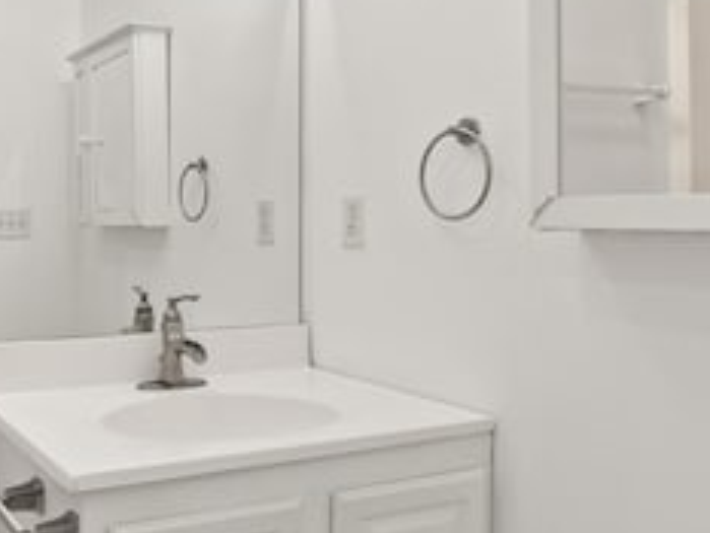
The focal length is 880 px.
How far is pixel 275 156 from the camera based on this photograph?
81.9 inches

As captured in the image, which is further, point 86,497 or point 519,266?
point 519,266

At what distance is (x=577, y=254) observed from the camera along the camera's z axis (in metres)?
1.52

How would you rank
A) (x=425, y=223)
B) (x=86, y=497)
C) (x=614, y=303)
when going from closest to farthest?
(x=86, y=497), (x=614, y=303), (x=425, y=223)

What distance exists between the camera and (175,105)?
1.93 meters

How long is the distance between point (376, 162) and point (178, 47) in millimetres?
513

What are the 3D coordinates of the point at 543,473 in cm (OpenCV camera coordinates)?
(29, 34, 160)

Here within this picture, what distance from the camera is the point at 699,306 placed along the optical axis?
1376 mm

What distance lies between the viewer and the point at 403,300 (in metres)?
1.85

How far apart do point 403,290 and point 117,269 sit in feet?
1.97

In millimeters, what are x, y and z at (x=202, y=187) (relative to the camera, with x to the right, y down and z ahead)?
(-355, -183, 1983)

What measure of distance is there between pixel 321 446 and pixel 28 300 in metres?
0.71

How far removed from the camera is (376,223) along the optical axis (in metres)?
1.91

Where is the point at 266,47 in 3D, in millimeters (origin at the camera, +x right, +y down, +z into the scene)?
(-216, -523, 2062)

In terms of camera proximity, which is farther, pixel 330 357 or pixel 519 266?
pixel 330 357

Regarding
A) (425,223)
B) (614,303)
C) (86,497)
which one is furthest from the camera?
(425,223)

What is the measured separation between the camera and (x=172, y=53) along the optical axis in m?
1.91

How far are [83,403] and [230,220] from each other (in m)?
0.58

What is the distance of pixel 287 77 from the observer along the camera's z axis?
2.09m

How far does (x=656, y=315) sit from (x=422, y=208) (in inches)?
20.2

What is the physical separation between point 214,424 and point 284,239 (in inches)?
19.7

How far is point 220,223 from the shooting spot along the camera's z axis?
201 centimetres
